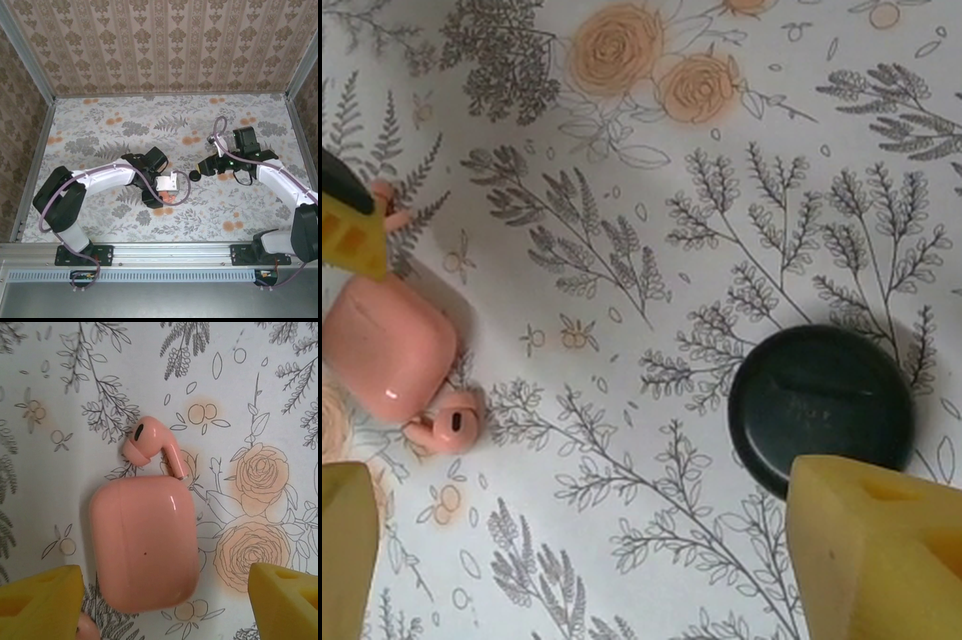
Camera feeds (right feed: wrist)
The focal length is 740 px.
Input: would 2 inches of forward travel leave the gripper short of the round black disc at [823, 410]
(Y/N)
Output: Y.
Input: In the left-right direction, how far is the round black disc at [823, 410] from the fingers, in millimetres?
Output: I'd say 65 millimetres right.
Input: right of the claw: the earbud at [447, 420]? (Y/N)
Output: N.
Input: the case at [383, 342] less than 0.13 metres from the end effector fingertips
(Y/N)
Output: N.
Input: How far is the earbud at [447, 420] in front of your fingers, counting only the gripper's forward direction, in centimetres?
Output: Approximately 13.1 centimetres.
